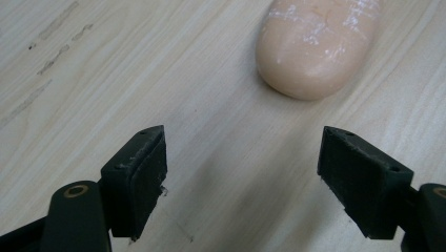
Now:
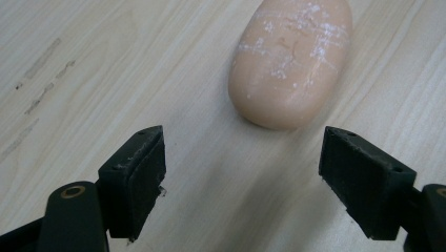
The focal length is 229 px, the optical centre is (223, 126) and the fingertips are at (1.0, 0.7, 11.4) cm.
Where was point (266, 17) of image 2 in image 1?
out of view
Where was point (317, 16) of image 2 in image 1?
out of view
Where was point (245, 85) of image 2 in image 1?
[275, 50]
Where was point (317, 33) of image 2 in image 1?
[350, 3]
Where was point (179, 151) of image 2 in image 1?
[199, 118]
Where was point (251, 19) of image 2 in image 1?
out of view
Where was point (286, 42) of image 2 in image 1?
[319, 10]
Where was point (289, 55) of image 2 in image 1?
[322, 22]
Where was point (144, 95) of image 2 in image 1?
[165, 61]
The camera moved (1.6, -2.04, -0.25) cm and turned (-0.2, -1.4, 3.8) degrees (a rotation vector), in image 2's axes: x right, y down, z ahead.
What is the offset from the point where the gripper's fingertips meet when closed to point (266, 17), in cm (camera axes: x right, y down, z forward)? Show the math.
In image 1: out of view, so can't triangulate
Estimated depth ≈ 12.7 cm
Right of the camera = (x - centre x) * depth / focal length = (266 - 223) * 12.7 / 229 = 2.4 cm
Down from the camera = (y - centre y) * depth / focal length = (17 - 126) * 12.7 / 229 = -6.0 cm
From the fingertips = (right, down, depth) - fingertips = (2.4, -6.0, 12.7) - (1.0, 0.7, 11.4) = (1.4, -6.7, 1.3) cm
Between the fingers? no
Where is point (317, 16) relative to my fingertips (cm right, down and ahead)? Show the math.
In image 1: out of view, so can't triangulate
Estimated depth ≈ 12.1 cm
Right of the camera = (x - centre x) * depth / focal length = (317 - 223) * 12.1 / 229 = 5.0 cm
Down from the camera = (y - centre y) * depth / focal length = (16 - 126) * 12.1 / 229 = -5.8 cm
From the fingertips = (right, down, depth) - fingertips = (5.0, -5.8, 12.1) - (1.0, 0.7, 11.4) = (4.0, -6.5, 0.7) cm
Between the fingers? no
